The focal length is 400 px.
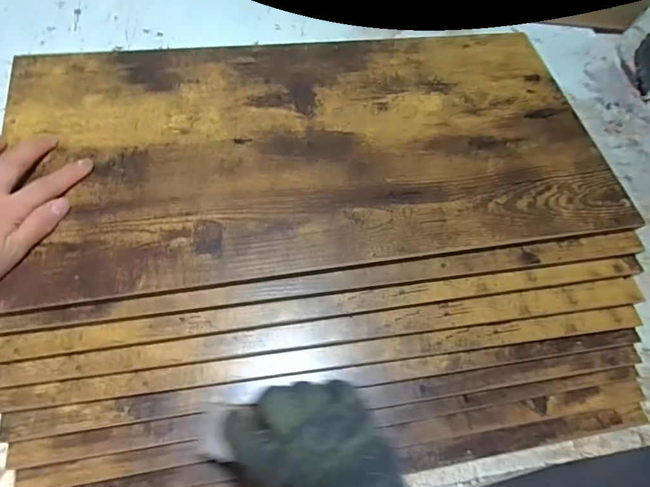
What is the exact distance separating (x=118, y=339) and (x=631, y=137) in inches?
30.35

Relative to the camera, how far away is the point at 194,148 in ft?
1.19

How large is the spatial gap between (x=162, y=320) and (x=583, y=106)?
2.346 feet

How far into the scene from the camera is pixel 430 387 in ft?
1.25

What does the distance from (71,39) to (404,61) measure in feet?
1.57

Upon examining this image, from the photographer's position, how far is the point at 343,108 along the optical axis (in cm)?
41.8

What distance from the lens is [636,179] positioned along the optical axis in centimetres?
63.6

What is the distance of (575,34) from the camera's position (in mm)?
761

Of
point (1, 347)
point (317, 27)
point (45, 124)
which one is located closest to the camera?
point (1, 347)

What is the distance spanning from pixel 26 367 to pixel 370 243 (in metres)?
0.30

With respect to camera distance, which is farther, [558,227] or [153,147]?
[558,227]

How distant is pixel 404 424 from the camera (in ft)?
1.24

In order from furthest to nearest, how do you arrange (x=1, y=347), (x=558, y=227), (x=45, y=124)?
(x=558, y=227) → (x=45, y=124) → (x=1, y=347)

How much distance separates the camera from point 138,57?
1.316ft

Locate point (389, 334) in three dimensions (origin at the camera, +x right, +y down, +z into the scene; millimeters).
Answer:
(56, 81, 360)

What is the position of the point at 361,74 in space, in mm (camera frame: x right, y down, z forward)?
(38, -187, 446)

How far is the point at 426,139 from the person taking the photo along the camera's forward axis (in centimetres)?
42.0

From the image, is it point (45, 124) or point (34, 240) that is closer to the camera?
point (34, 240)

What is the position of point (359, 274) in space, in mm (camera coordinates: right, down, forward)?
(29, 27, 353)

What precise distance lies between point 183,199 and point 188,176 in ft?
0.08

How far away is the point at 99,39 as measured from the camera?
556mm

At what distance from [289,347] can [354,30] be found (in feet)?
1.84

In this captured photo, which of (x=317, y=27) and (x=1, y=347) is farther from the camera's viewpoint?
(x=317, y=27)
